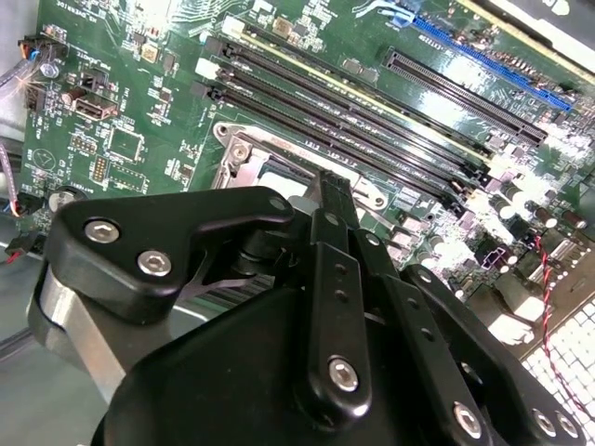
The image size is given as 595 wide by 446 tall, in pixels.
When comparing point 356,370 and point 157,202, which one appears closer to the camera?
point 356,370

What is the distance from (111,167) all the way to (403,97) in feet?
0.529

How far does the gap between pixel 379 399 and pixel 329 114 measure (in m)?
0.143

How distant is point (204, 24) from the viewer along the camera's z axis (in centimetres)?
16.8

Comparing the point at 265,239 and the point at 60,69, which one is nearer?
the point at 265,239

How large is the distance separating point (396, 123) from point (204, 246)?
131mm

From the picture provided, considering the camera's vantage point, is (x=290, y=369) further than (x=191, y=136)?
No

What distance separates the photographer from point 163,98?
185 mm

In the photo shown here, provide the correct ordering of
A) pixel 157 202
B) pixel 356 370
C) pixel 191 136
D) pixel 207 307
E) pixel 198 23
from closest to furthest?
pixel 356 370 → pixel 157 202 → pixel 198 23 → pixel 191 136 → pixel 207 307

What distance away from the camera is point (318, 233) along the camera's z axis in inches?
4.32

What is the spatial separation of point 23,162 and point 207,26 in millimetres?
130

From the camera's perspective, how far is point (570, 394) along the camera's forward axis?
0.601 feet

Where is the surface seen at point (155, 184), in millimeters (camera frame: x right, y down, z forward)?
(-80, -21, 208)

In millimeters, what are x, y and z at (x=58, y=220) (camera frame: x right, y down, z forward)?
(-46, 0, 71)

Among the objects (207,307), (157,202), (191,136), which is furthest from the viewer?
(207,307)

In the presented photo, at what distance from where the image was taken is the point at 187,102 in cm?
18.6

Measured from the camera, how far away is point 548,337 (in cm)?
20.7

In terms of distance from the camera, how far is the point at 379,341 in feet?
0.283

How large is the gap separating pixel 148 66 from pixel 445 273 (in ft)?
0.679

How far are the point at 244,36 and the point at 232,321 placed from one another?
0.129 m

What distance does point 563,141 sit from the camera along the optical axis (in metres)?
0.191

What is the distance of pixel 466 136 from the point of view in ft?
0.623

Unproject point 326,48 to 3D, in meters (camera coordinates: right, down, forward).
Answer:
(0.014, -0.081, 0.172)
